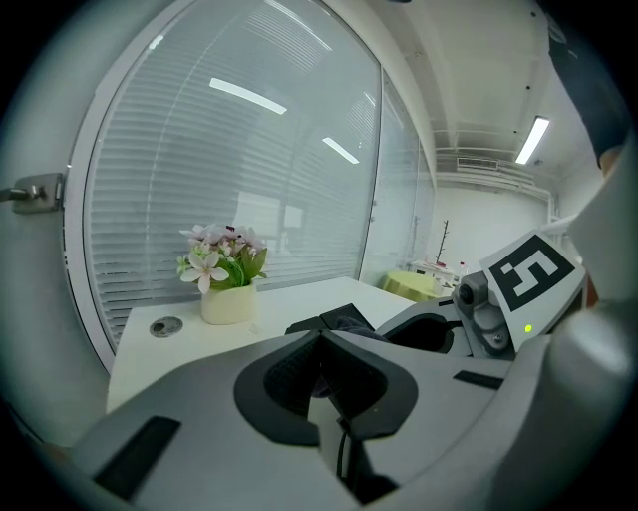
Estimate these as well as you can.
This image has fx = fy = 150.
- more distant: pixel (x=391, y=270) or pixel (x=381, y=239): pixel (x=391, y=270)
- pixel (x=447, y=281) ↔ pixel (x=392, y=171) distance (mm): 856
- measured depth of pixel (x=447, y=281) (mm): 825
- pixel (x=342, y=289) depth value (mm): 571
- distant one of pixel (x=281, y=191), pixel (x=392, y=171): pixel (x=392, y=171)
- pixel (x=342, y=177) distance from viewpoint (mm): 610
